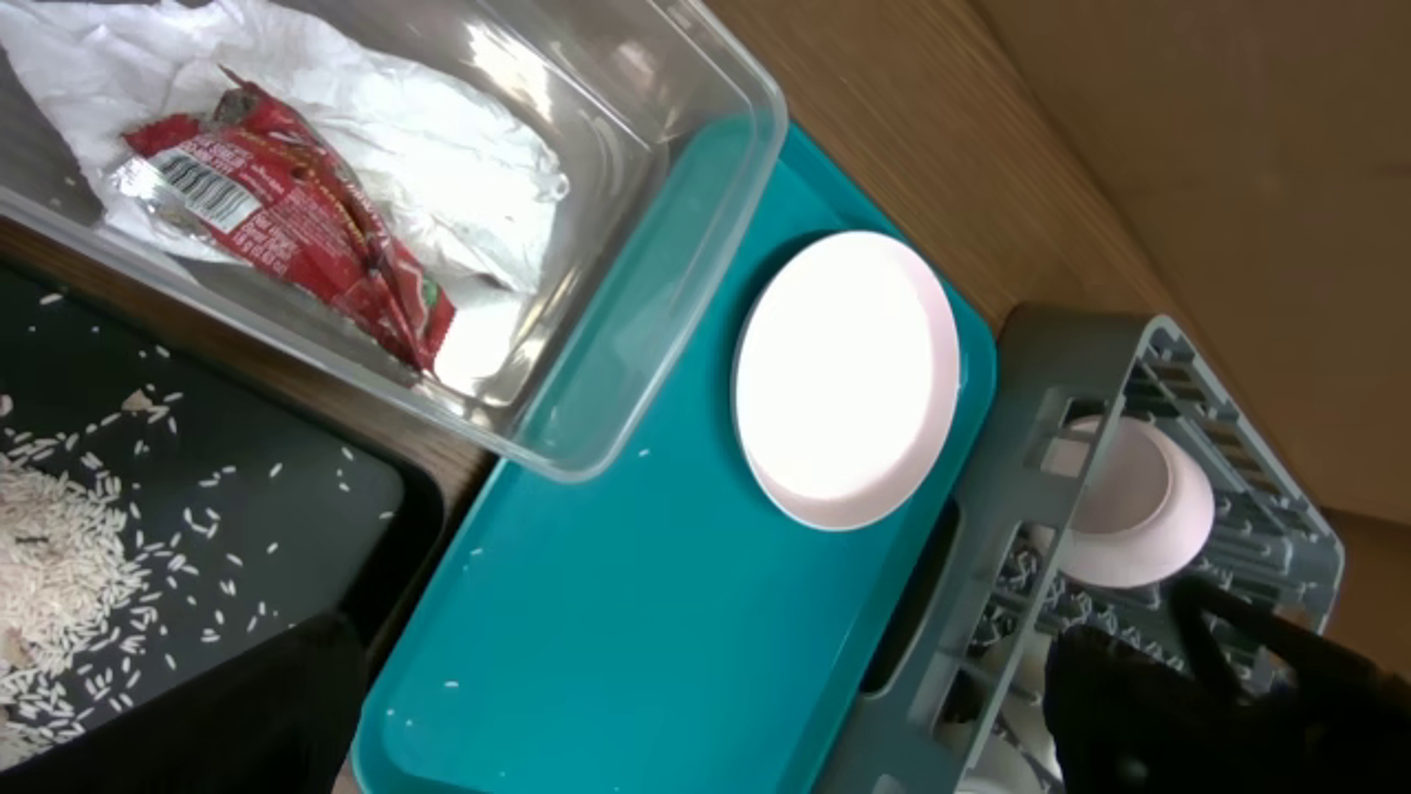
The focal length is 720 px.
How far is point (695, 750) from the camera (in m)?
0.44
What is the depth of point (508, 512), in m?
0.36
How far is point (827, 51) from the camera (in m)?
0.43
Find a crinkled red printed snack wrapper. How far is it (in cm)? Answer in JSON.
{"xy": [237, 173], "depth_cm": 24.1}
